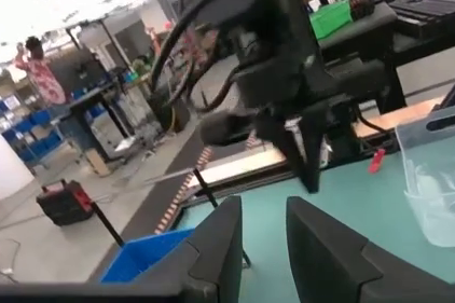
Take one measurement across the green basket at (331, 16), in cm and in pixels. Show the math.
True span: about 7.0 cm
Opposite edges: (325, 6), (337, 29)
Span in the image = sqrt((337 - 325)^2 + (29 - 6)^2) = 26 px
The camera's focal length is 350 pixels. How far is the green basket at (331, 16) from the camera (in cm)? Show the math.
Depth = focal length * true span / span in the image = 350 * 7.0 / 26 = 94.2 cm
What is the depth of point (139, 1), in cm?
502.6
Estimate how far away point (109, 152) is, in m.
4.437
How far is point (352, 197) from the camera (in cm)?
55.7
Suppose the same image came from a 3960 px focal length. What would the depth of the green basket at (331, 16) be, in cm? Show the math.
Depth = focal length * true span / span in the image = 3960 * 7.0 / 26 = 1066.2 cm
